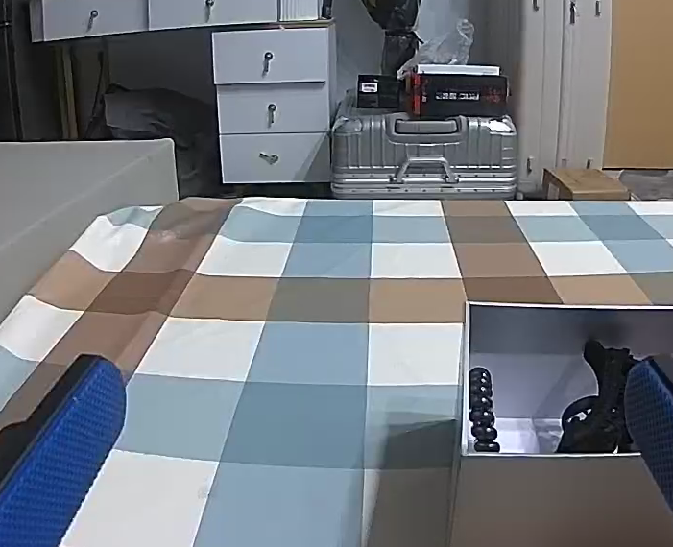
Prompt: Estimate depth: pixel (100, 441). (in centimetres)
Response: I'd say 9.8 centimetres.

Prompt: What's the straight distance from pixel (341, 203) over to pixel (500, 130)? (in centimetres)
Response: The distance is about 97.4 centimetres.

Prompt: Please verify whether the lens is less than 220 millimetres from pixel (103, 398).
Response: Yes

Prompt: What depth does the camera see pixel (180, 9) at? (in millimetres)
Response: I'd say 1520 millimetres.

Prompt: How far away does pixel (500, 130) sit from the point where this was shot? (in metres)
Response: It's 1.395 metres away.

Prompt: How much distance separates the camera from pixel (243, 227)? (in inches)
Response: Around 19.7 inches.

